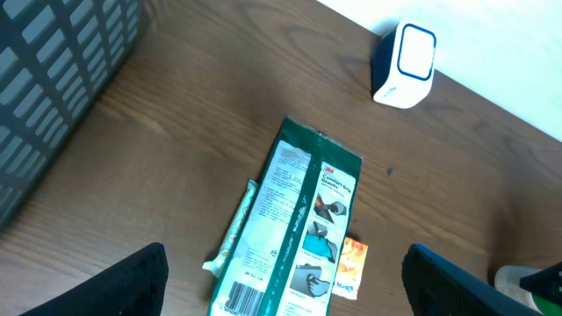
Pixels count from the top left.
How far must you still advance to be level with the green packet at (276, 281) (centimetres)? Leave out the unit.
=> 15.9
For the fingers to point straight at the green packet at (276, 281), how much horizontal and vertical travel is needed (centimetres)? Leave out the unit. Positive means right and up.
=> (-0.8, -19.6)
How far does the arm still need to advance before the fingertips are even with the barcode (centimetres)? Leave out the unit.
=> 13.9
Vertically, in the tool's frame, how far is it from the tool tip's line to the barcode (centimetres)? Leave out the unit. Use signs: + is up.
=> -19.8
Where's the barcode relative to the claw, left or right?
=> left
